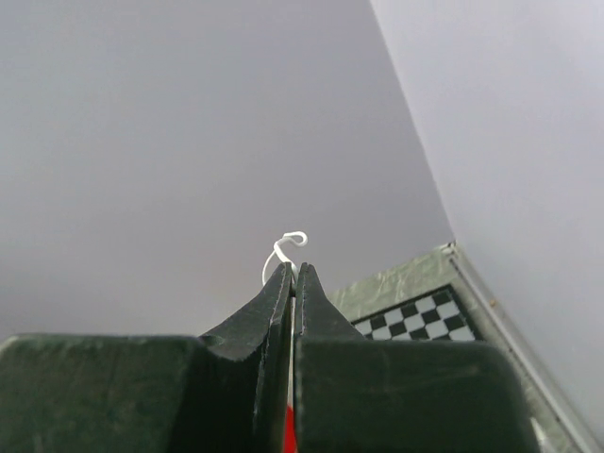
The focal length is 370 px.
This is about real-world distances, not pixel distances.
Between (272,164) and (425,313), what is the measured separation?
1.495 ft

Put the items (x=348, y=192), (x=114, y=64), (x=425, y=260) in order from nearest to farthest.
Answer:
1. (x=114, y=64)
2. (x=348, y=192)
3. (x=425, y=260)

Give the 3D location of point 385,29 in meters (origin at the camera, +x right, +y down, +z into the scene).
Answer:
(0.145, -0.369, 0.698)

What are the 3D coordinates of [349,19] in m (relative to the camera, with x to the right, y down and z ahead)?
(0.077, -0.387, 0.694)

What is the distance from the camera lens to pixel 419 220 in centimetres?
90.3

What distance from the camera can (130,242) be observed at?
0.907m

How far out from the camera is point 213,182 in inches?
33.13

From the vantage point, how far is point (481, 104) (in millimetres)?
435

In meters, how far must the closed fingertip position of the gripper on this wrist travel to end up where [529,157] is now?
0.335

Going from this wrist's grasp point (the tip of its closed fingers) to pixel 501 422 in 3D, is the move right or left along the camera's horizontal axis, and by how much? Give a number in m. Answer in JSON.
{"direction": "right", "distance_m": 0.021}

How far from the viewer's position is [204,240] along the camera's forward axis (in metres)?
0.913

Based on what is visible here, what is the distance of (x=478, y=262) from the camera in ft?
2.517

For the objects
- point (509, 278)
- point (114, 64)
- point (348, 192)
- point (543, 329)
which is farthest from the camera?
point (348, 192)

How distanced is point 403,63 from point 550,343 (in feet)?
1.712

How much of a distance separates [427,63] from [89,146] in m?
0.697

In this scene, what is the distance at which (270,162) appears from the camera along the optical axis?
82.4 centimetres

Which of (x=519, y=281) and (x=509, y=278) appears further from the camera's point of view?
(x=509, y=278)

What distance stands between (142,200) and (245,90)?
354 mm

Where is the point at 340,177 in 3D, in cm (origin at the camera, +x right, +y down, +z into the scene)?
(7.1, -10.6, 84.7)

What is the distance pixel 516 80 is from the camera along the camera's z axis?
0.346 metres

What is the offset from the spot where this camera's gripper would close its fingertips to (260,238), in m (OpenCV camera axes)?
(-0.115, 0.015, 0.765)

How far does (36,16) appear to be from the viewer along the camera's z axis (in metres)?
0.676

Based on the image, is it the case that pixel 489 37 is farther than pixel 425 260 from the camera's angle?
No

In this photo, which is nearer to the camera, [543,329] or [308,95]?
[543,329]

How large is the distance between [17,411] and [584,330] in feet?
1.670

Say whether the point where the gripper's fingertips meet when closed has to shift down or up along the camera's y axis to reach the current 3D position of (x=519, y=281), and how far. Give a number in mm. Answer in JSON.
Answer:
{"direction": "down", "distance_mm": 68}

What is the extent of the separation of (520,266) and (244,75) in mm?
597
